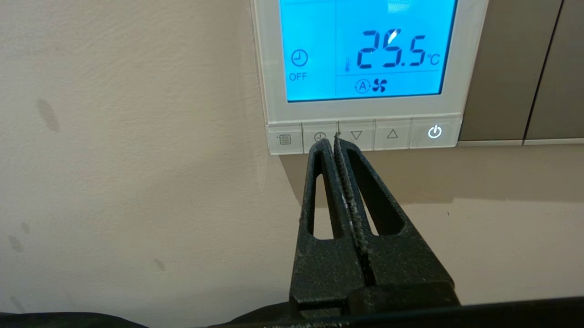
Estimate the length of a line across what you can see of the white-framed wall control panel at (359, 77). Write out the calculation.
Physical span ≈ 8.1 cm
Opposite edges: (262, 77), (470, 77)
Apparent span = 470 - 262 = 208 px
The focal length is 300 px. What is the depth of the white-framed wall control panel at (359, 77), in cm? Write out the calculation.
Depth = focal length * physical span / apparent span = 300 * 8.1 / 208 = 11.7 cm
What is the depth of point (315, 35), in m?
0.108
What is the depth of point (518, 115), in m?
0.120
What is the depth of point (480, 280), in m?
0.192
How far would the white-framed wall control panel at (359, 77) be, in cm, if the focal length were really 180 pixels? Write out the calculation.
Depth = focal length * physical span / apparent span = 180 * 8.1 / 208 = 7.0 cm
